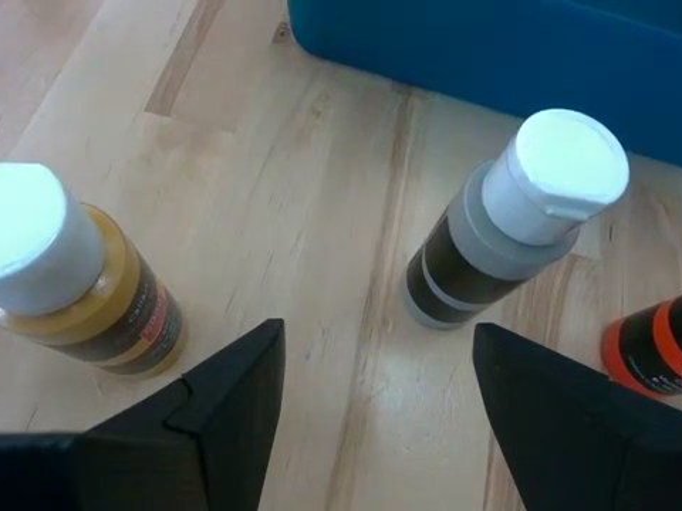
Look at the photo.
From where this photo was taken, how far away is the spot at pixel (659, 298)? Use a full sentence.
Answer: Relative to the camera, the spot at pixel (659, 298) sits at a depth of 8.1 in.
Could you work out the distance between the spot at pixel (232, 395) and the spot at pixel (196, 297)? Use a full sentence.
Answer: The spot at pixel (232, 395) and the spot at pixel (196, 297) sit about 4.7 in from each other.
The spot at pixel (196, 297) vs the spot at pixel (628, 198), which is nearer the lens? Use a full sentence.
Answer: In the comparison between the spot at pixel (196, 297) and the spot at pixel (628, 198), the closer to the camera is the spot at pixel (196, 297).
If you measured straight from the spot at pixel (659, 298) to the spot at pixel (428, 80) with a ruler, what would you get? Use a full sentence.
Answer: Measured in 3D, the distance from the spot at pixel (659, 298) to the spot at pixel (428, 80) is 5.8 in.
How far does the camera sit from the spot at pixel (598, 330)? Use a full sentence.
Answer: The spot at pixel (598, 330) appears at a camera distance of 7.7 in.
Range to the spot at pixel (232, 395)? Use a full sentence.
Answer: The camera depth at the spot at pixel (232, 395) is 2.8 in.
